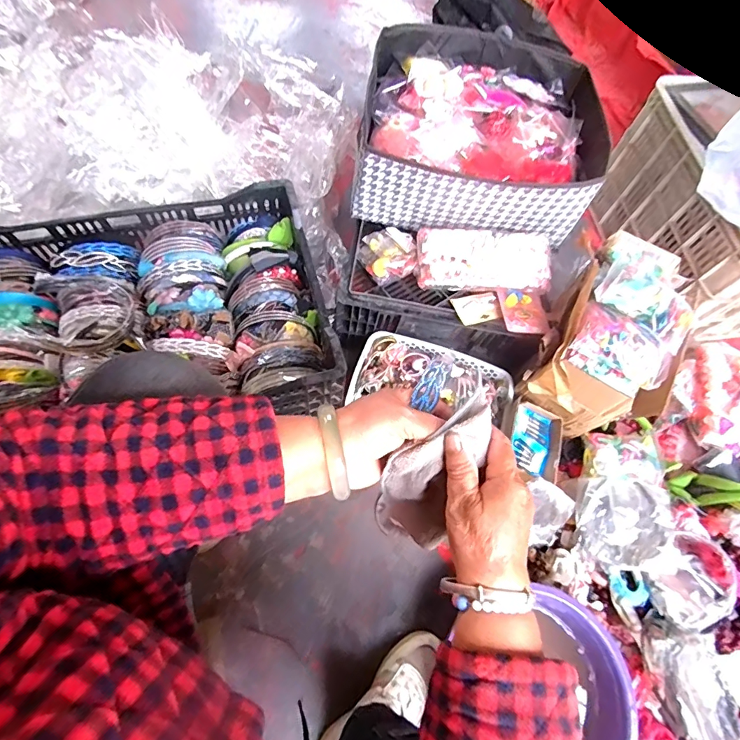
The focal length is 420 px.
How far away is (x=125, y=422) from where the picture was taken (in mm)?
287

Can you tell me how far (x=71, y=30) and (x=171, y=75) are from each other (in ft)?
1.980

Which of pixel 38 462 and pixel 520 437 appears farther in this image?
pixel 520 437

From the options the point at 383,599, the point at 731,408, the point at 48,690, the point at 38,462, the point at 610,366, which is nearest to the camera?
the point at 48,690

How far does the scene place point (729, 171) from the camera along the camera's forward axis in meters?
0.728

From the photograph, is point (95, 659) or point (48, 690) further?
point (95, 659)

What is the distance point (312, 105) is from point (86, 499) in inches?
40.88

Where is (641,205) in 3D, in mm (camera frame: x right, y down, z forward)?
(643, -388, 1002)

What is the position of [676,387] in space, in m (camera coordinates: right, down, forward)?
(0.649, 0.036, 0.896)

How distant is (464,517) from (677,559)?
68.3cm

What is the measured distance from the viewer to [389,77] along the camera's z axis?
0.793m

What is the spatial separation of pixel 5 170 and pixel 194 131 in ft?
1.234

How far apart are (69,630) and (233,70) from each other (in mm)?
1130

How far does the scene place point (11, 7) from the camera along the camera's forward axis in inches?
44.44

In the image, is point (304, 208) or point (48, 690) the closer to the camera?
point (48, 690)

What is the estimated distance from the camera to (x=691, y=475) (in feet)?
2.753

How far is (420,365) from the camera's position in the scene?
813 mm

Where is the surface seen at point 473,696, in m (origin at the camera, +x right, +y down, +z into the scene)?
(0.061, 0.192, 0.249)

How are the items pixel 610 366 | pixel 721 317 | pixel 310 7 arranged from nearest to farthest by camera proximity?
1. pixel 610 366
2. pixel 721 317
3. pixel 310 7

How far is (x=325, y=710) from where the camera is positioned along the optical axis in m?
0.662

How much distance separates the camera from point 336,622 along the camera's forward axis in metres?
0.714

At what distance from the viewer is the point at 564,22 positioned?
153.9 centimetres

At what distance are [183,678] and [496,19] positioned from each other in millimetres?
1576
